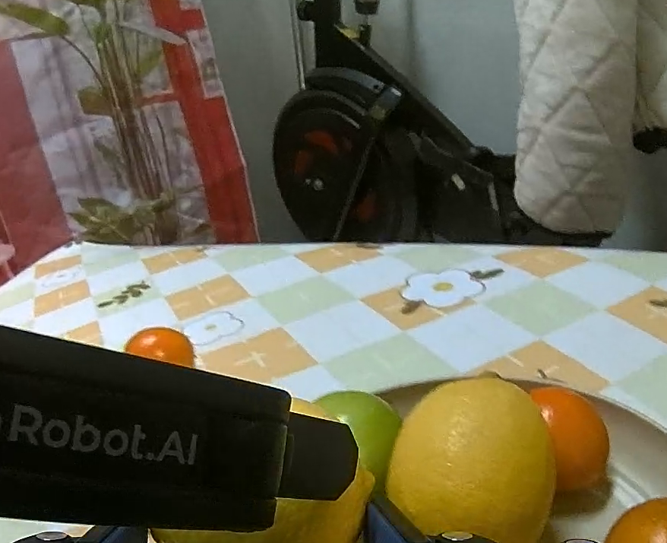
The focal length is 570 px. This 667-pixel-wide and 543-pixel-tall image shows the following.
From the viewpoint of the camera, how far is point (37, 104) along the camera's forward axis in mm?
851

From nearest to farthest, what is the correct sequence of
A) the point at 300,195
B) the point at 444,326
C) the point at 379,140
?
the point at 444,326 → the point at 379,140 → the point at 300,195

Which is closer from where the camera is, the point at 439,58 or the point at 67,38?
the point at 67,38

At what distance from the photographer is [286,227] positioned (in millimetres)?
1569

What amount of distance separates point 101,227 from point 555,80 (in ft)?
2.59

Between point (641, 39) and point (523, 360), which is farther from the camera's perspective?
point (641, 39)

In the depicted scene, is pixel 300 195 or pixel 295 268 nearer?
pixel 295 268

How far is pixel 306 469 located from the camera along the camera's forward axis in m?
0.10

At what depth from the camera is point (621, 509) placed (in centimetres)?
17.7

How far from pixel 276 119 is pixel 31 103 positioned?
31.00 inches

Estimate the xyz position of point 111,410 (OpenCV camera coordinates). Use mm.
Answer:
(-25, 15, 60)

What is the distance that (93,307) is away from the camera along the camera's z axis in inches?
17.05

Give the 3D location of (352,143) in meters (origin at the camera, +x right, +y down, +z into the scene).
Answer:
(0.044, -0.280, 1.220)

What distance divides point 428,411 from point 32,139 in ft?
3.00

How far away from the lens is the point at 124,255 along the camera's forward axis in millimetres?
536

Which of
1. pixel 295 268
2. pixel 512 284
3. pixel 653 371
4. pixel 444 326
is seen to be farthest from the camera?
pixel 295 268

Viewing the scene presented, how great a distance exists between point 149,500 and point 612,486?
0.613 feet

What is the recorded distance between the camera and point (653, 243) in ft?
3.38

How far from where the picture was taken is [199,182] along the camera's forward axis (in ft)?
3.59

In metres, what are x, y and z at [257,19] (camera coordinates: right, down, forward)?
(-0.186, -0.709, 1.462)

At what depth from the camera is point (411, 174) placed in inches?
46.48

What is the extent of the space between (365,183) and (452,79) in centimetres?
36.7

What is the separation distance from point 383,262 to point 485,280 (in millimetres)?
83
